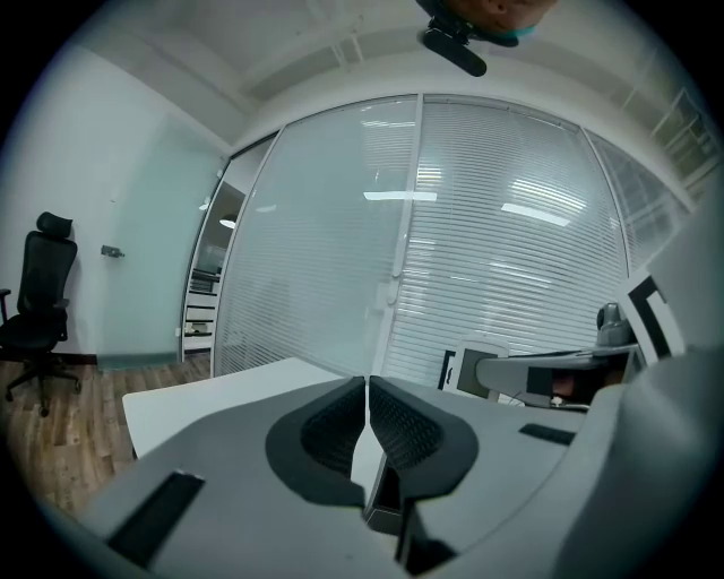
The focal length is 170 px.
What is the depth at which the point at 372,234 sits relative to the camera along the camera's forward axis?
2.163ft

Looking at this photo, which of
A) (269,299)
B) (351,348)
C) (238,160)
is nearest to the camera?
(351,348)

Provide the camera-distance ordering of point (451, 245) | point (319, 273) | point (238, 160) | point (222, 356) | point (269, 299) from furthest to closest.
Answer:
1. point (238, 160)
2. point (222, 356)
3. point (269, 299)
4. point (319, 273)
5. point (451, 245)

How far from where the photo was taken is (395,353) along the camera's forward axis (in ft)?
1.925

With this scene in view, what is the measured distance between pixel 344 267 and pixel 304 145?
935 mm

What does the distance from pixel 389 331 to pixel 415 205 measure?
0.499 metres

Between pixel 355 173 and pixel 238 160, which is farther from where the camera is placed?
pixel 238 160

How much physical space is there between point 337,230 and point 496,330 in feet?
2.389

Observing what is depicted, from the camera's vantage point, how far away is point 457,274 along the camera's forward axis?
0.553 meters

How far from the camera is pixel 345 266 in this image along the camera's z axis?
0.681 metres

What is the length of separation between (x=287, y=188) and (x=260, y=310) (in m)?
0.710

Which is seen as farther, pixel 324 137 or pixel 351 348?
pixel 324 137

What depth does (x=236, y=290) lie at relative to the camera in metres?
0.896

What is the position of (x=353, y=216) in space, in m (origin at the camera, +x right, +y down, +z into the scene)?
(-0.046, -0.319, 0.696)

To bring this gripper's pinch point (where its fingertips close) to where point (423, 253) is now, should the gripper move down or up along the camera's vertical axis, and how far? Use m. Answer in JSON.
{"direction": "up", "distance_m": 0.188}

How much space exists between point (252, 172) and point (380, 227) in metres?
1.883

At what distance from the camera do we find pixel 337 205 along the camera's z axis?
2.395ft

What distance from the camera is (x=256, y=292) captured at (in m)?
0.834

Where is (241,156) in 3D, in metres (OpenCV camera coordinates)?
(-1.328, -1.454, 1.321)

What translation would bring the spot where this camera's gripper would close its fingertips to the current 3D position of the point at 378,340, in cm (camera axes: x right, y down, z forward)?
(4.2, 12.8, 48.8)

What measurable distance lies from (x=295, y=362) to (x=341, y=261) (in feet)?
1.518

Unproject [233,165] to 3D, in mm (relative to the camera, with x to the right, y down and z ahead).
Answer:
(-1503, -1441, 1410)

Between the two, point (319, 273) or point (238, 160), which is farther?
point (238, 160)

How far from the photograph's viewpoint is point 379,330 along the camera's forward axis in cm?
60.7

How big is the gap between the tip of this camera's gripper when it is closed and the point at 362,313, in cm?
52.8

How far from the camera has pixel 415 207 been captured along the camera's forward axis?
2.030 ft

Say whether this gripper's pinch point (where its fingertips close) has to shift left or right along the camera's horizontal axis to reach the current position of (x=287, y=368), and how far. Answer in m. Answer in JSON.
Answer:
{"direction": "left", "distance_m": 0.300}
